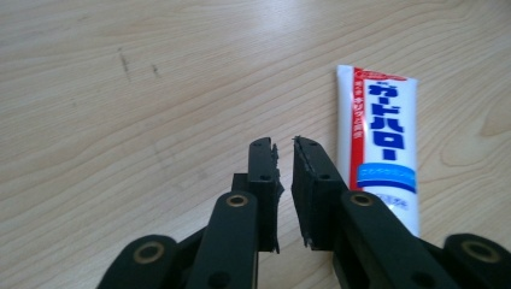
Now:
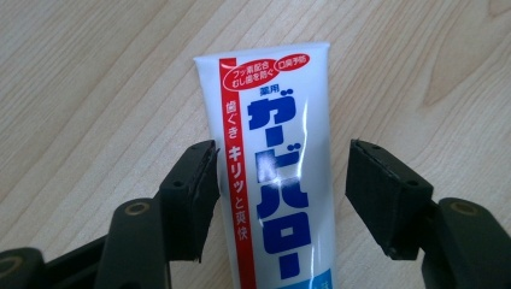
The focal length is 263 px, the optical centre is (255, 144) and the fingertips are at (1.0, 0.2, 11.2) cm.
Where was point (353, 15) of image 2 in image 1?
[433, 77]
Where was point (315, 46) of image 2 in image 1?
[410, 78]
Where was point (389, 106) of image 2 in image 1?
[455, 128]
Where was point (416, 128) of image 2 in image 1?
[474, 146]
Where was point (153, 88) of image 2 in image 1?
[303, 75]
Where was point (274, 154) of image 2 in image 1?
[382, 106]
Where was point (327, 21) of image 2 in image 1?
[416, 75]
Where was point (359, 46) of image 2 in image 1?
[435, 92]
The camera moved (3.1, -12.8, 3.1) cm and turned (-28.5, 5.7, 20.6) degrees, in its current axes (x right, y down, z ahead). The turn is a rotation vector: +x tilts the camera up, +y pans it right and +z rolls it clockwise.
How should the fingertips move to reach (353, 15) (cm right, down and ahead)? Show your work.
In image 1: (433, 77)
Lens distortion: small
Corrected for the turn = (433, 77) rotated by (28.5, -5.7, -20.6) degrees = (384, -169)
Parallax in y = -169 − 15 = -184 px
Pixels from centre = -169 − 144 = -313 px
Depth = (focal length × move down − pixels from centre × move ahead) ÷ parallax = (263 × (-12.8) − (-313) × 3.1) ÷ (-184) = (-3366.4 − (-970.3)) ÷ (-184) = -2396.1 ÷ (-184) = 13.0 cm
Right of the camera = (x − centre x) × depth ÷ focal length = (353 − 255) × 13.0 ÷ 263 = 4.8 cm
Down from the camera = (y − centre y) × depth ÷ focal length = (15 − 144) × 13.0 ÷ 263 = -6.4 cm
Offset = (right, down, depth) − fingertips = (4.8, -6.4, 13.0) − (1.0, 0.2, 11.2) = (3.8, -6.6, 1.8) cm
Would the fingertips close on that exact spot? no
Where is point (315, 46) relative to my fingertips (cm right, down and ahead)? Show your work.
In image 1: (410, 78)
Lens distortion: small
Corrected for the turn = (410, 78) rotated by (28.5, -5.7, -20.6) degrees = (356, -157)
Parallax in y = -157 − 46 = -203 px
Pixels from centre = -157 − 144 = -301 px
Depth = (focal length × move down − pixels from centre × move ahead) ÷ parallax = (263 × (-12.8) − (-301) × 3.1) ÷ (-203) = (-3366.4 − (-933.1)) ÷ (-203) = -2433.3 ÷ (-203) = 12.0 cm
Right of the camera = (x − centre x) × depth ÷ focal length = (315 − 255) × 12.0 ÷ 263 = 2.7 cm
Down from the camera = (y − centre y) × depth ÷ focal length = (46 − 144) × 12.0 ÷ 263 = -4.5 cm
Offset = (right, down, depth) − fingertips = (2.7, -4.5, 12.0) − (1.0, 0.2, 11.2) = (1.7, -4.7, 0.8) cm
Would the fingertips close on that exact spot? no
